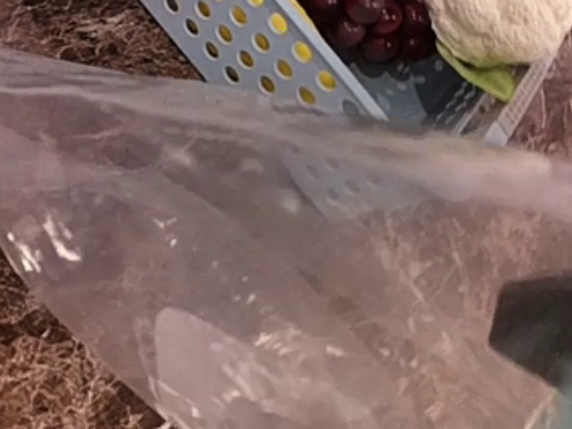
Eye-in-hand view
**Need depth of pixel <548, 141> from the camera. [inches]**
16.5 inches or so.

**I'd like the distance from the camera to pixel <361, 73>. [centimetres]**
It's about 32.0 centimetres away.

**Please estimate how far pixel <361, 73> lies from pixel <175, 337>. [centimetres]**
~18.9 centimetres

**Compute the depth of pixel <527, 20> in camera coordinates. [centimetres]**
Its depth is about 25.3 centimetres.

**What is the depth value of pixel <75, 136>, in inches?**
Approximately 8.9 inches.

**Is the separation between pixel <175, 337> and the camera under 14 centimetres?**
no

